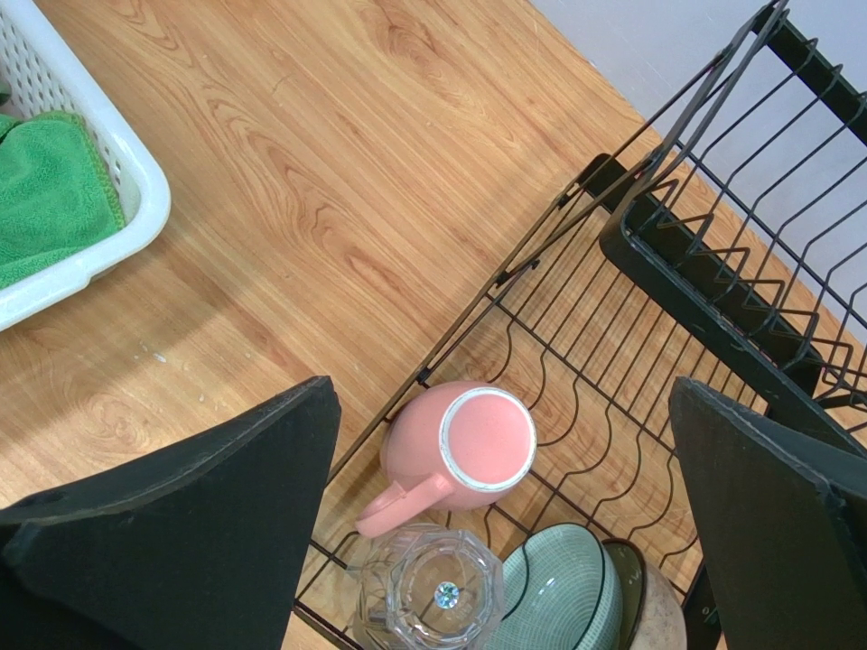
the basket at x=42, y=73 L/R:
Left.
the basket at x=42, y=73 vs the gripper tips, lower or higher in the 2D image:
Higher.
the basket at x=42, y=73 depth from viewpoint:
13 inches.
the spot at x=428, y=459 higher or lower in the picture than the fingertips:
Lower.
